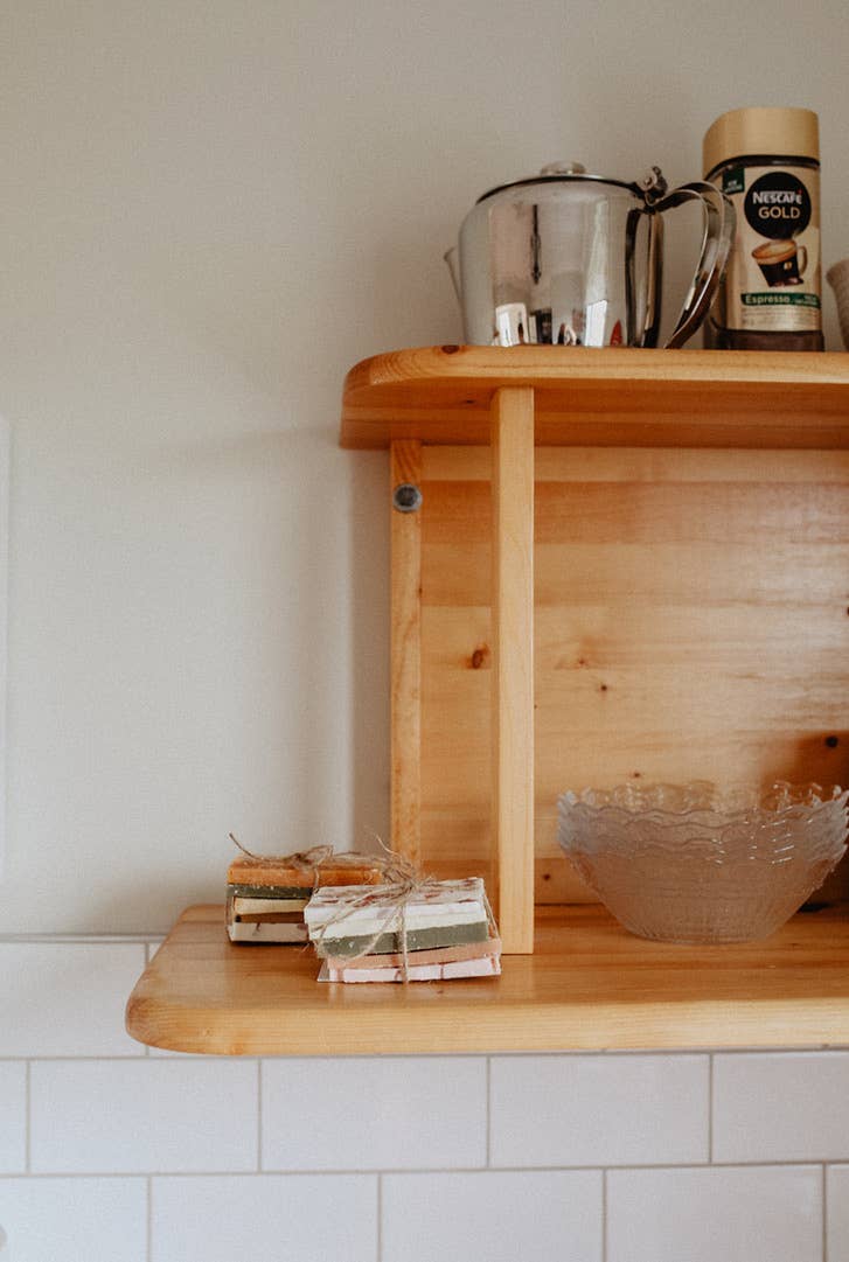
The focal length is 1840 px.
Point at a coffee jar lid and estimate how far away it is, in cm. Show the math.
Position in the image: (760, 136)
Endpoints: (704, 141), (819, 127)
Size in pixels = sqrt((819 - 704)**2 + (141 - 127)**2) = 116 px
Actual size ~ 8.1 cm
Depth = focal length * actual size / size in pixels = 1840 * 8.1 / 116 = 128.5 cm
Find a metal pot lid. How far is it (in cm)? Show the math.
Position in the image: (577, 174)
Endpoints: (481, 195), (665, 182)
Size in pixels = sqrt((665 - 481)**2 + (195 - 182)**2) = 184 px
Actual size ~ 12.4 cm
Depth = focal length * actual size / size in pixels = 1840 * 12.4 / 184 = 124.0 cm
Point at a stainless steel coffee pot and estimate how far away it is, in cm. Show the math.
Position in the image: (582, 259)
Endpoints: (453, 274), (730, 242)
Size in pixels = sqrt((730 - 453)**2 + (274 - 242)**2) = 279 px
Actual size ~ 18.5 cm
Depth = focal length * actual size / size in pixels = 1840 * 18.5 / 279 = 122.0 cm
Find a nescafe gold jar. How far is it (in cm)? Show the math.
Position in the image: (769, 230)
Endpoints: (766, 109), (771, 348)
Size in pixels = sqrt((771 - 766)**2 + (348 - 109)**2) = 239 px
Actual size ~ 16.6 cm
Depth = focal length * actual size / size in pixels = 1840 * 16.6 / 239 = 127.8 cm
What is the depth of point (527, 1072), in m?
1.40
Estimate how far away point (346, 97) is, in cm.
141.6
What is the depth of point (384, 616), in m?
1.41
